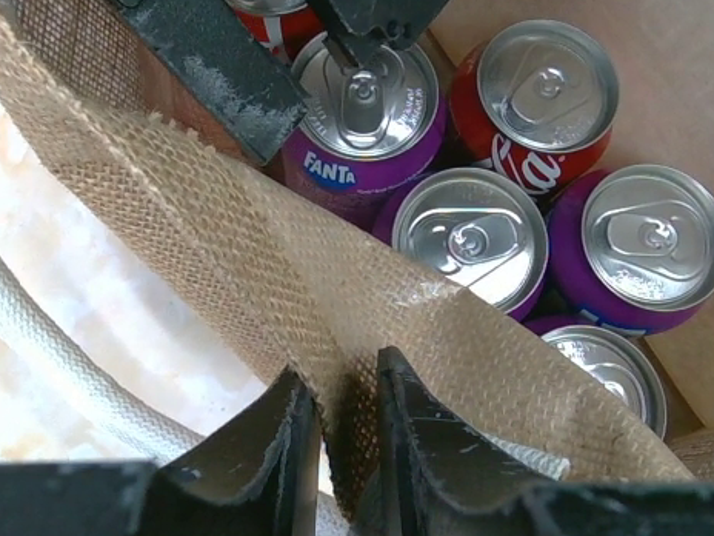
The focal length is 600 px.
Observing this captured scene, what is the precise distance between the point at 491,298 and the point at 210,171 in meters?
0.11

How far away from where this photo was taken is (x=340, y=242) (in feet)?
0.50

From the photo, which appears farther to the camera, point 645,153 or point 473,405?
point 645,153

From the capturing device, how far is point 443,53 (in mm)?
343

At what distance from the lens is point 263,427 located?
0.09m

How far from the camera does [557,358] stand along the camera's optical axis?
0.540 ft

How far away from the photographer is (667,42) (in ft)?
0.75

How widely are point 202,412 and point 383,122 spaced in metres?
0.17

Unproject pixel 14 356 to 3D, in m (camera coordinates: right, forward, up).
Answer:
(-0.171, 0.294, -0.044)

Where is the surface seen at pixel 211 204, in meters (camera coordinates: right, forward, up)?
(-0.031, 0.129, 0.014)

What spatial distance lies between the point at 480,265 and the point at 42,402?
0.737 feet

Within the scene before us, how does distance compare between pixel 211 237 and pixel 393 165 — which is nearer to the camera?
pixel 211 237

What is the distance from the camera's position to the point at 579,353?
20.4 centimetres

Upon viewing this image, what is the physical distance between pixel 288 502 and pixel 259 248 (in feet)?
0.24

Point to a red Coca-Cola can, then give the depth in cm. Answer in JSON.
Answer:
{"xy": [536, 108], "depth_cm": 21.9}

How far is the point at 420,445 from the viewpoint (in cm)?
8.5

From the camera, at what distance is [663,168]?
0.22m

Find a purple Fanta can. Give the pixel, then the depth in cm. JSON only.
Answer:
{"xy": [363, 116], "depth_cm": 21.6}

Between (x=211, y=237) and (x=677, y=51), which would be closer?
(x=211, y=237)
